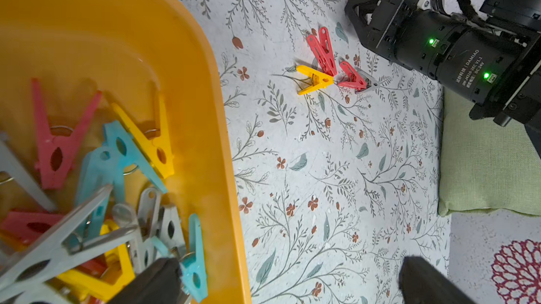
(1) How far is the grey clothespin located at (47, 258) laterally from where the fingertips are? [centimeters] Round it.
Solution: Left: 12 cm.
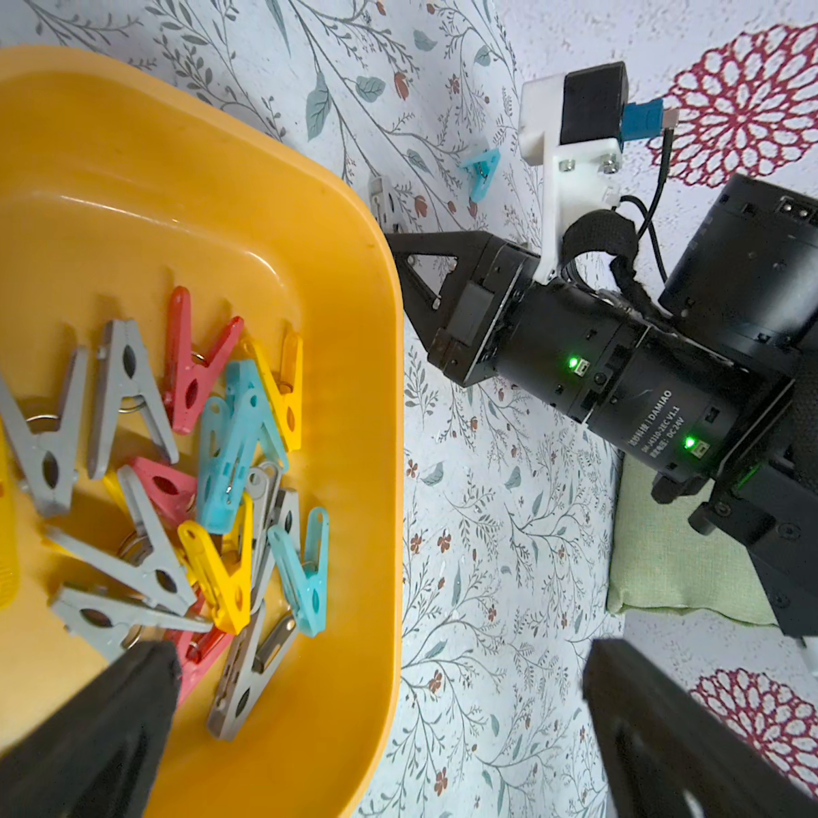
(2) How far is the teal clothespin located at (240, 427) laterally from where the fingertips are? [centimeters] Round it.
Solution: Left: 6 cm.
